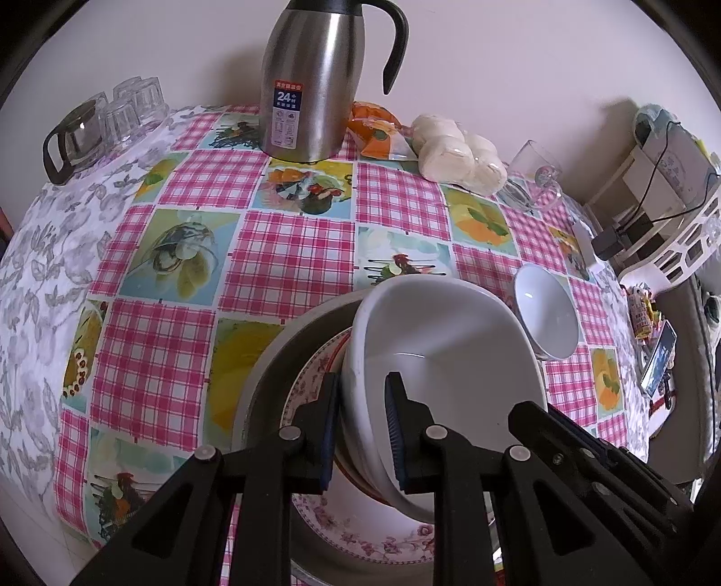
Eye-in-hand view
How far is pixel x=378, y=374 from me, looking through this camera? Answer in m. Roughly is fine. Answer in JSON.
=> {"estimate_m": 0.16}
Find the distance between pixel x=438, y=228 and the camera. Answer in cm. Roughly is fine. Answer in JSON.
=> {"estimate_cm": 34}
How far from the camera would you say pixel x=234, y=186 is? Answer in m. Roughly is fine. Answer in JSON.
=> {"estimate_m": 0.29}
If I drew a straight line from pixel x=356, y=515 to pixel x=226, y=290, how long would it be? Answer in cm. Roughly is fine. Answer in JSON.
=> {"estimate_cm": 22}
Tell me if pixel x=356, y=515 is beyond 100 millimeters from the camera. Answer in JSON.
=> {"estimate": true}
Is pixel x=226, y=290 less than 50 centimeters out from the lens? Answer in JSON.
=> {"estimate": true}
